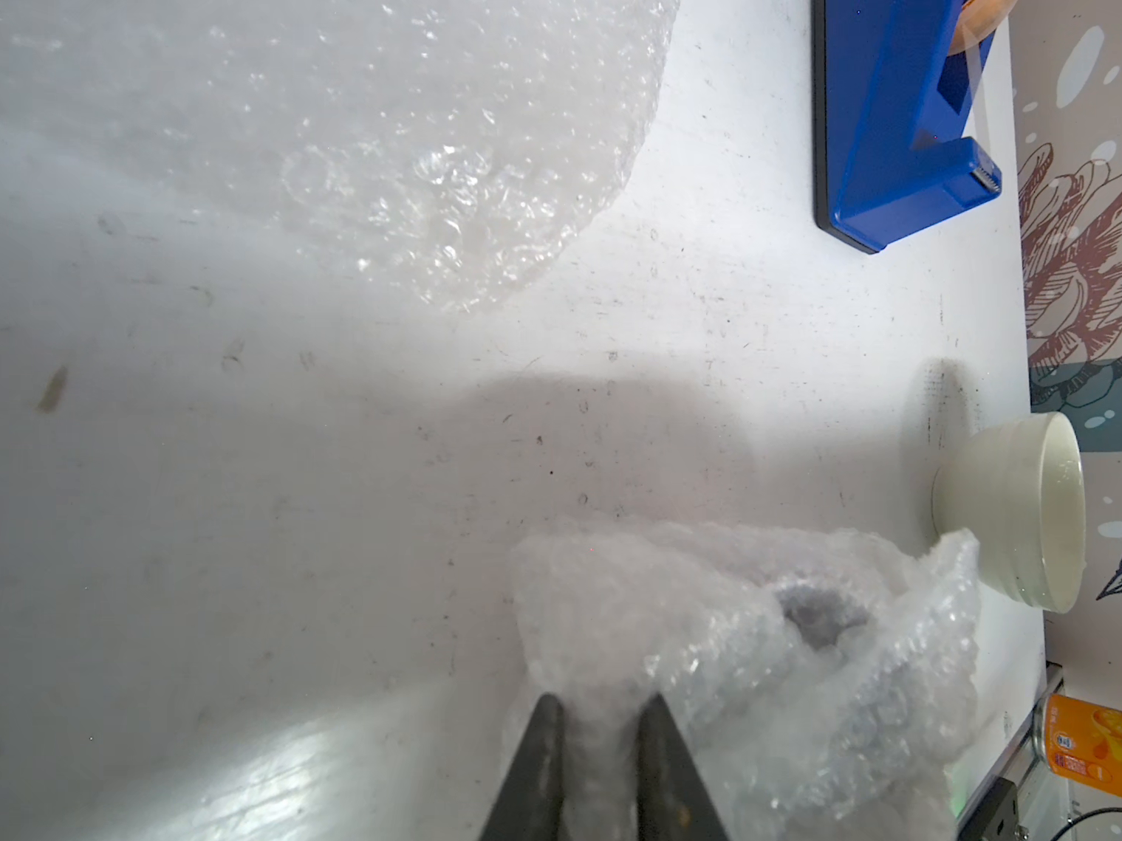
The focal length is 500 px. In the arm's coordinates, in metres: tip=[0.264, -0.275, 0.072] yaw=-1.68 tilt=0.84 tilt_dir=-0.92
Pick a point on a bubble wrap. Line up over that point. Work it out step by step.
Bubble wrap: at (430, 134)
Spot straight below the gripper: (597, 715)
Gap right in the image ~ -0.016 m
Gap up in the image ~ 0.130 m
Image right, in the arm's axes = (cos(yaw), sin(yaw)) = (cos(-1.68), sin(-1.68)) = (-0.109, -0.994)
Image up, in the arm's axes = (-sin(yaw), cos(yaw)) = (0.994, -0.109)
Move = gap right * image right + gap up * image up = -0.016 * (-0.109, -0.994) + 0.130 * (0.994, -0.109) = (0.131, 0.002) m
Target = tip + move = (0.264, -0.275) + (0.131, 0.002) = (0.395, -0.273) m
Distance to move = sqrt(0.131**2 + 0.002**2) = 0.131 m
Lined up already (within 0.02 m)? 0.131 >= 0.02, so no
